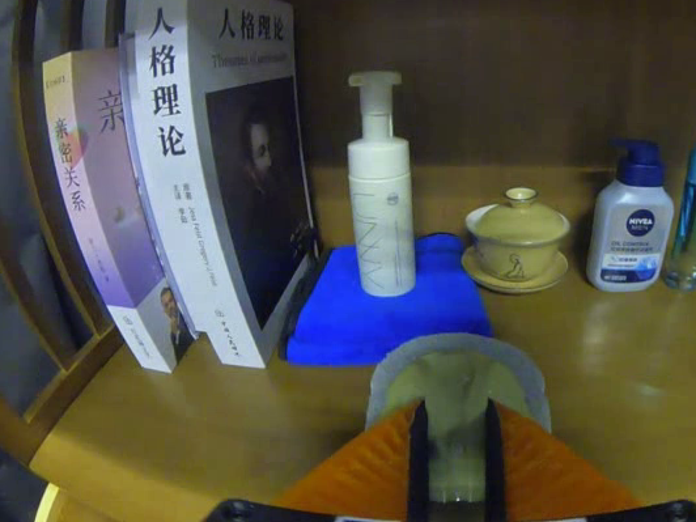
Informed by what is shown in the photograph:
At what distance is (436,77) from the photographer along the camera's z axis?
32.0 cm

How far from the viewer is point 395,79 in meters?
0.261

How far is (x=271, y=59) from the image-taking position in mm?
282

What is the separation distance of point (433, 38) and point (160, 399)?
0.373 metres

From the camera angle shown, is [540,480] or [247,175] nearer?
[540,480]

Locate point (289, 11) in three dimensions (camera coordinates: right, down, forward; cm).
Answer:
(-6.5, -23.3, 30.1)

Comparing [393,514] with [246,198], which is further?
[246,198]

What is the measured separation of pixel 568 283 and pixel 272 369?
0.799ft

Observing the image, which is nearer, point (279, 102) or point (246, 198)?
point (246, 198)

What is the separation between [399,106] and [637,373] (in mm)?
300

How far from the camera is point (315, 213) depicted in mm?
409

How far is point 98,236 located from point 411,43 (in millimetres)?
285

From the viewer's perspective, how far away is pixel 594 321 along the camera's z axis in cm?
27.1

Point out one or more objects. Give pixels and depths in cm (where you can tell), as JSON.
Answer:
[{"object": "white pump bottle", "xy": [381, 192], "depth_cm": 27.8}, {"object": "table", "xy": [667, 389], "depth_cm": 19.7}, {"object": "folded blue cloth", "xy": [353, 317], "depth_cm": 28.6}, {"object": "wooden back panel", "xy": [523, 49], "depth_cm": 28.7}, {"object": "slatted side wall", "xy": [0, 140]}, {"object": "saucer", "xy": [530, 285], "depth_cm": 29.9}]

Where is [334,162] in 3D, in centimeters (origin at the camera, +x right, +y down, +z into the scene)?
(-1.5, -10.1, 38.2)

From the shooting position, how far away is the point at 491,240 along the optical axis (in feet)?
0.963

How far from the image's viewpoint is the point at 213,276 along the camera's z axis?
9.95 inches

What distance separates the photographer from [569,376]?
0.758 ft
